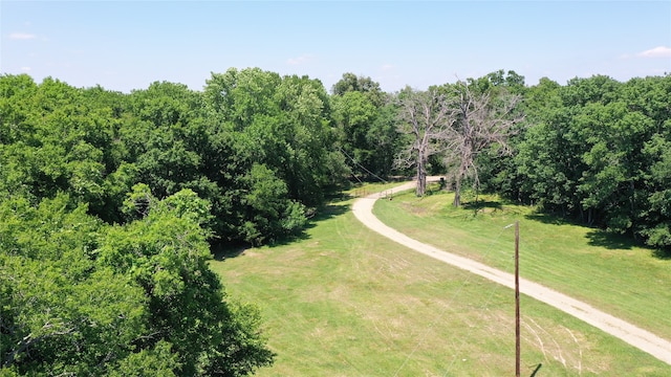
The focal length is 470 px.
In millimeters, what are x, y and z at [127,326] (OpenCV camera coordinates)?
(-6950, 4604, 15586)

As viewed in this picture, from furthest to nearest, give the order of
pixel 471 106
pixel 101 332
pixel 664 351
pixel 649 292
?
1. pixel 471 106
2. pixel 649 292
3. pixel 664 351
4. pixel 101 332

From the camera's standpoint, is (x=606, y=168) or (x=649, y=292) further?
(x=606, y=168)

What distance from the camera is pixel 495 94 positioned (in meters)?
73.4

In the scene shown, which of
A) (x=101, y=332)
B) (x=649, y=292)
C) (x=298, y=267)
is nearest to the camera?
(x=101, y=332)

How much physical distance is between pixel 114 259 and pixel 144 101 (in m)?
32.9

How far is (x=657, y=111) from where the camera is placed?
4225cm

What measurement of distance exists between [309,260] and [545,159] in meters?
29.1

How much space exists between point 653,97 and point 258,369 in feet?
136

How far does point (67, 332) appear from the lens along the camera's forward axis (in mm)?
13883

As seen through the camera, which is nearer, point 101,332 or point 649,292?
point 101,332

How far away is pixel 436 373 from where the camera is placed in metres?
25.2

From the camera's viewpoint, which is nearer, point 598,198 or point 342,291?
point 342,291

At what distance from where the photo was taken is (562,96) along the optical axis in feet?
173

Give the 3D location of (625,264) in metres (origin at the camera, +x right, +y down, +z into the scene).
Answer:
(24.77, 6.49, 39.88)

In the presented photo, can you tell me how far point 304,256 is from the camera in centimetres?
4591

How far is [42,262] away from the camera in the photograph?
624 inches

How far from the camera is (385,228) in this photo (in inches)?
2105

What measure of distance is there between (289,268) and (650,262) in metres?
31.1

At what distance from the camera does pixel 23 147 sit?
27.4 m

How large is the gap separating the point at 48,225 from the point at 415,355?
65.5 feet

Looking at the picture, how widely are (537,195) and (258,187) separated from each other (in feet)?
106

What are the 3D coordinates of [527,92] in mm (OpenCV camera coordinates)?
(30840, -15378, 74812)
